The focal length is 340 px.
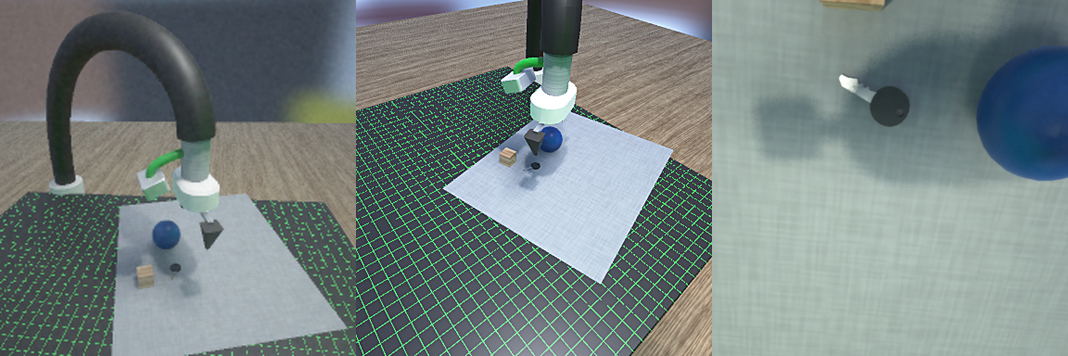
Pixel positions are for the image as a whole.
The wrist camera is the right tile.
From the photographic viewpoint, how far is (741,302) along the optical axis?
20.9 cm

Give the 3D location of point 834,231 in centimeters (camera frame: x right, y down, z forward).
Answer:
(-3.2, 3.1, 19.6)

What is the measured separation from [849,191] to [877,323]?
9.5 centimetres

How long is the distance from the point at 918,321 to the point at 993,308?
0.05m

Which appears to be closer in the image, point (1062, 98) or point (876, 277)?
point (1062, 98)

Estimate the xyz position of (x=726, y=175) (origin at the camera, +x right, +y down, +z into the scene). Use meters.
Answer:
(-0.089, -0.001, 0.179)

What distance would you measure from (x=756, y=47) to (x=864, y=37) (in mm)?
51

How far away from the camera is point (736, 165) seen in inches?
6.98

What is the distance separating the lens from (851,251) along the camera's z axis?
20.2cm

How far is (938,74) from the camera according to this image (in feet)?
0.56

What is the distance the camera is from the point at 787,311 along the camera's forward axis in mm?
214

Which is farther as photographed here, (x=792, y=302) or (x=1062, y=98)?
(x=792, y=302)

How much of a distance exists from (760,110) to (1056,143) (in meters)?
0.13

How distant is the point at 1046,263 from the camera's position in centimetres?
21.6

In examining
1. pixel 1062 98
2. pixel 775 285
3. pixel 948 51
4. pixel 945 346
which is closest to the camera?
pixel 1062 98

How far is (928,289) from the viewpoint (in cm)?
21.6

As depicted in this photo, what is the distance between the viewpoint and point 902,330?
0.23 metres
